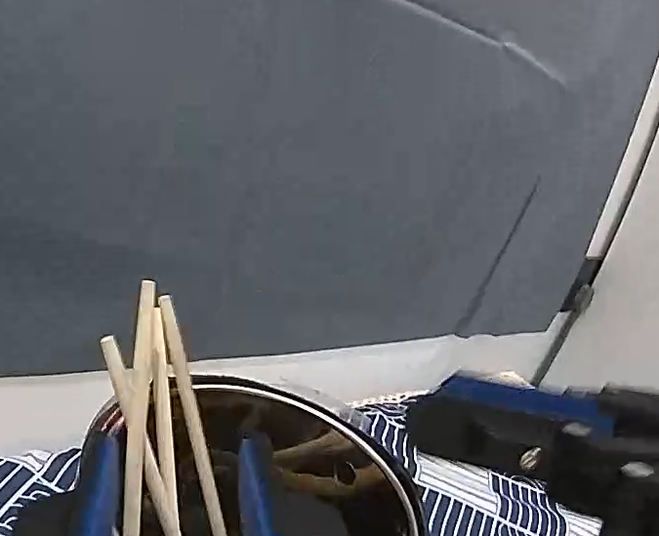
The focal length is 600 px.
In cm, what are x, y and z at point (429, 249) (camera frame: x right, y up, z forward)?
(9.7, 1.8, 57.5)

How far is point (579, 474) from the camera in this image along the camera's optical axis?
5.09 inches

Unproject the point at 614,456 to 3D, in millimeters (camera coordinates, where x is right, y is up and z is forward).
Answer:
(68, -41, 124)

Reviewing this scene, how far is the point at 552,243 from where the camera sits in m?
0.738

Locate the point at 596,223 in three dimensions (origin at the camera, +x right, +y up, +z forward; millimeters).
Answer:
(387, 66, 803)

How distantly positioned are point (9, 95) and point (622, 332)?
860 millimetres

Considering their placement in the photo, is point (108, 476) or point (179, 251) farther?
point (179, 251)

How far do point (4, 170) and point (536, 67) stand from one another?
47.7 cm

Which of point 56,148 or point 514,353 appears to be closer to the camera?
point 56,148

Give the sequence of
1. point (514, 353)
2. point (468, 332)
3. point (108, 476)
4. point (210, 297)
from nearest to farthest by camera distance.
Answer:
point (108, 476) → point (210, 297) → point (468, 332) → point (514, 353)

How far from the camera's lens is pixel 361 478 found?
198 millimetres

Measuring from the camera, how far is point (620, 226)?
851 mm

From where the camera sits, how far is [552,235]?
72.5 centimetres

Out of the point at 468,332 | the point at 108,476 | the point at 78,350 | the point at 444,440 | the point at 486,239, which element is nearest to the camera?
the point at 108,476

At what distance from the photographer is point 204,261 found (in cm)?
41.7

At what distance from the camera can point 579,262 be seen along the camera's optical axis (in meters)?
0.825

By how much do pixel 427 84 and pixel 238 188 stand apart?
0.179 m

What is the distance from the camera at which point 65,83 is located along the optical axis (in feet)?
0.958

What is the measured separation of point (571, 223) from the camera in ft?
2.452

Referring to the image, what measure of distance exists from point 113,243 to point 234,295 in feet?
0.377

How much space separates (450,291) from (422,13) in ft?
1.009

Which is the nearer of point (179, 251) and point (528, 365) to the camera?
point (179, 251)

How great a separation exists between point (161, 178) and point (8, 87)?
0.375ft
